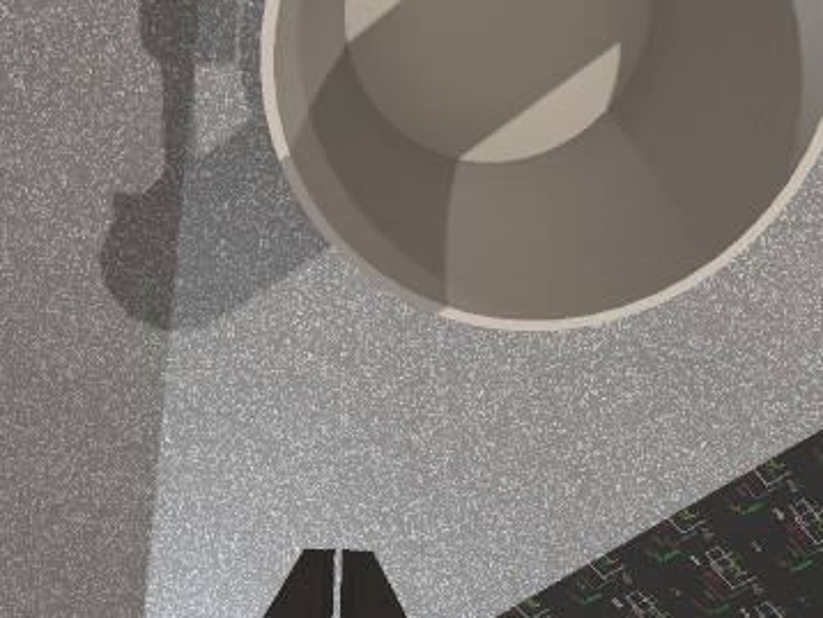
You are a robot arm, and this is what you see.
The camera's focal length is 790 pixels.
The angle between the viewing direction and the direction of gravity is 27°.
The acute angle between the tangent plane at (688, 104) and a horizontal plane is 85°.
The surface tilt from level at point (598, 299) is 89°.
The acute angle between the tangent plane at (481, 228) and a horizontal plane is 86°.
